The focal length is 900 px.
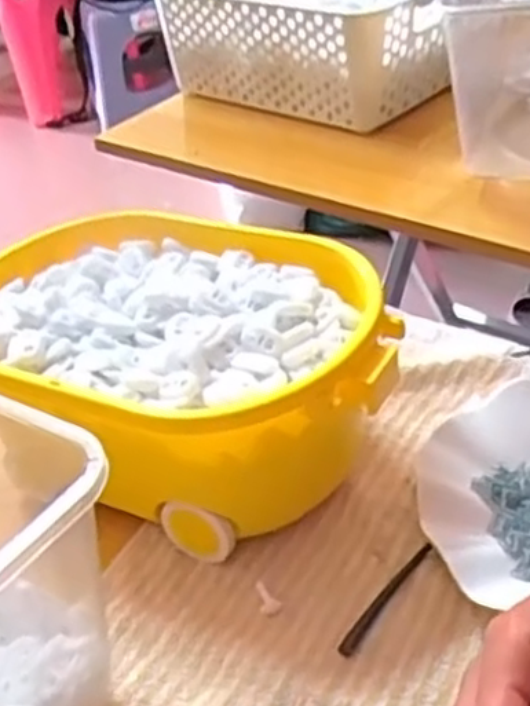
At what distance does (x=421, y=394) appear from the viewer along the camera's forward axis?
0.545 m

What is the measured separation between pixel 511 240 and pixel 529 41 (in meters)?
0.302

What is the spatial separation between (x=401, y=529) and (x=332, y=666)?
8.9 centimetres

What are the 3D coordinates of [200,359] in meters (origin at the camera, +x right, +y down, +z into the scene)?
(-0.031, 0.004, 0.436)

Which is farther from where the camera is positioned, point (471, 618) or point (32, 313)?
point (32, 313)

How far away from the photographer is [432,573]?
426 mm

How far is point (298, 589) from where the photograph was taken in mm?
434

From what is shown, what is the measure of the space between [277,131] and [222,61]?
0.108 meters

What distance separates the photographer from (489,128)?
0.807 metres

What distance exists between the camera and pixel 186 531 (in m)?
0.448

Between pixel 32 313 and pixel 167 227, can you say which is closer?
pixel 32 313

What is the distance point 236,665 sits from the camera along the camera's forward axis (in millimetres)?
397

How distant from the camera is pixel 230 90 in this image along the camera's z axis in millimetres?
962

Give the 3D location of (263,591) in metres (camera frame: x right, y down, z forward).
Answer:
(-0.001, 0.115, 0.427)

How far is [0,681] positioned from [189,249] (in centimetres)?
27.1

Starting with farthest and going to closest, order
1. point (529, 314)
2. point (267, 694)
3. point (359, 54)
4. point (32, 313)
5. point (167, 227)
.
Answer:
1. point (529, 314)
2. point (359, 54)
3. point (167, 227)
4. point (32, 313)
5. point (267, 694)

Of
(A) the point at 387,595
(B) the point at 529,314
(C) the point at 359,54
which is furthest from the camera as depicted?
(B) the point at 529,314

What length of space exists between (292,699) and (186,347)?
0.566 ft

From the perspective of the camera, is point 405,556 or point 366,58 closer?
point 405,556

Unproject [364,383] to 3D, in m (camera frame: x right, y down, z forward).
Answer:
(0.044, 0.014, 0.408)

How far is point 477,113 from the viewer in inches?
31.87

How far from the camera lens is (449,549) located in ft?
1.363

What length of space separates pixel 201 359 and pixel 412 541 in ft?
0.453
